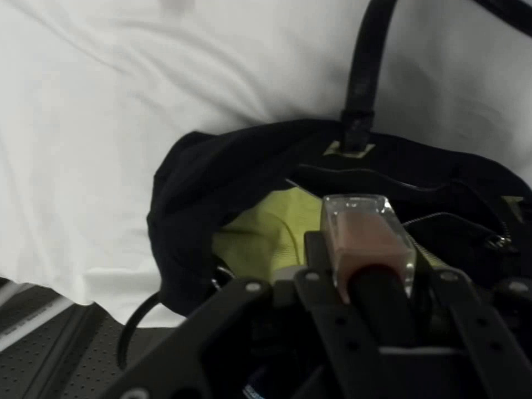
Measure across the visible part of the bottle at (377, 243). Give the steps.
Real size ≈ 2.9 cm
Endpoints: (327, 250), (410, 239)
Size in pixels = √((410 − 327)² + (250 − 239)²) = 84 px
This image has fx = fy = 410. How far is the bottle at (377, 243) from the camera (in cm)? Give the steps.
Depth = focal length × real size ÷ size in pixels = 410 × 2.9 ÷ 84 = 14.2 cm
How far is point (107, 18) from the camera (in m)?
0.320
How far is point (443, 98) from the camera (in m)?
0.309
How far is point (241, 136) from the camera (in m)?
0.273
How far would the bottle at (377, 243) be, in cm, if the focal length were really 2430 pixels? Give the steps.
Depth = focal length × real size ÷ size in pixels = 2430 × 2.9 ÷ 84 = 83.9 cm
